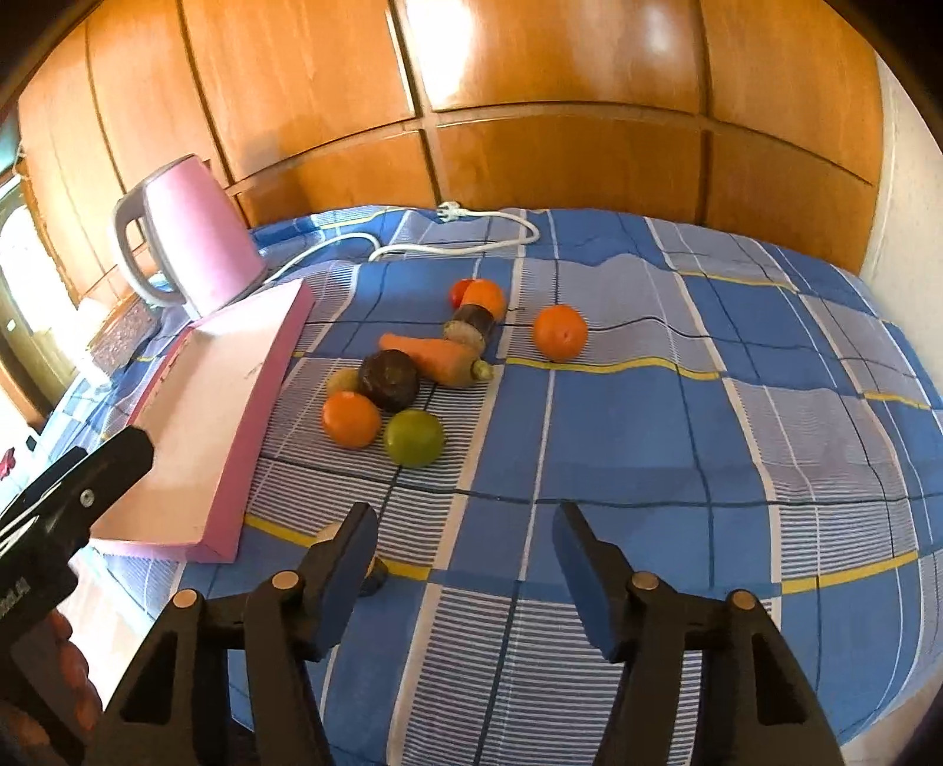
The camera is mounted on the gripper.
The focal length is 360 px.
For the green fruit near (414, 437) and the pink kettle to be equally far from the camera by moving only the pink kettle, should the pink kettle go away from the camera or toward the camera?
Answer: toward the camera
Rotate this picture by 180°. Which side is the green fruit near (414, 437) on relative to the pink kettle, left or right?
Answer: left
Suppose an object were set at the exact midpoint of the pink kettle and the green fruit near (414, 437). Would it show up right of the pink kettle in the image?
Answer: yes
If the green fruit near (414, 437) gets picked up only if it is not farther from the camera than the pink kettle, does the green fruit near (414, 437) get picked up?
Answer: yes
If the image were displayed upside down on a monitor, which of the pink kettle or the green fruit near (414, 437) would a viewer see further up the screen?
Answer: the green fruit
